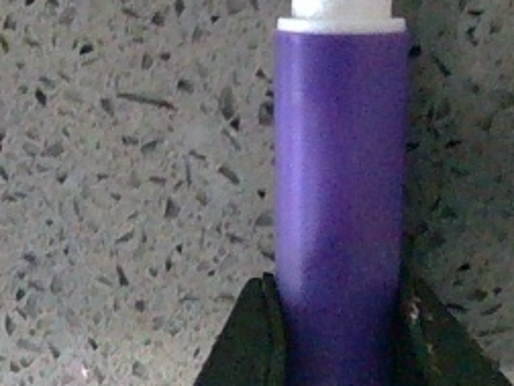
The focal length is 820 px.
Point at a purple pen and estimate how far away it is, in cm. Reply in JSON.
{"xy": [343, 50], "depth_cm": 8.8}
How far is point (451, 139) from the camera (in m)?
0.100
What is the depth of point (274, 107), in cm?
9.6
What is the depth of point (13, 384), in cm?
12.2
